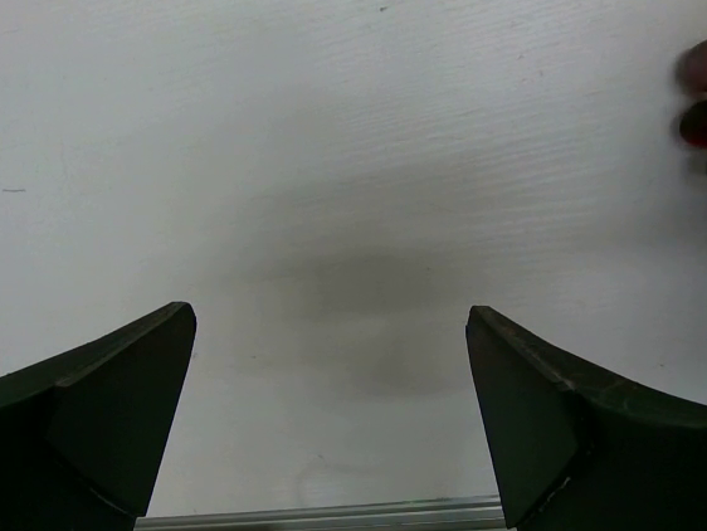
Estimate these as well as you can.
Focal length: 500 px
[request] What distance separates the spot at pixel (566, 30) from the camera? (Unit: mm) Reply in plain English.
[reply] Measured from the camera, the spot at pixel (566, 30) is 209 mm away.
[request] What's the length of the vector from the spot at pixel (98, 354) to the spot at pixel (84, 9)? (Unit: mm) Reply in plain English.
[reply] The distance of the spot at pixel (98, 354) from the spot at pixel (84, 9) is about 198 mm.
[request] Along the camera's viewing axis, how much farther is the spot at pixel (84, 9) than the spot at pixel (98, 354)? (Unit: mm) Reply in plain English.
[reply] The difference in camera distance, the spot at pixel (84, 9) minus the spot at pixel (98, 354), is 123 mm.
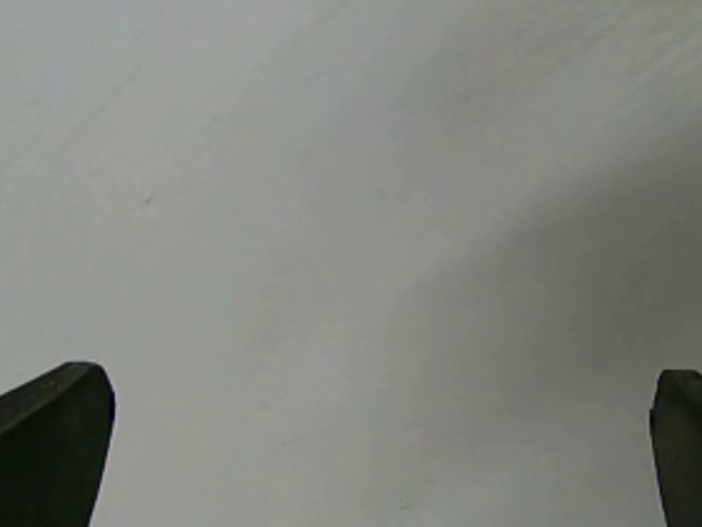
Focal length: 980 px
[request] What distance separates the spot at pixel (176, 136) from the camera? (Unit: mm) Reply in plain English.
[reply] Measured from the camera, the spot at pixel (176, 136) is 290 mm away.
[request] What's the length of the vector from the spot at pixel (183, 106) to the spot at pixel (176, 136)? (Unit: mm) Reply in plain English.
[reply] The distance of the spot at pixel (183, 106) from the spot at pixel (176, 136) is about 10 mm.
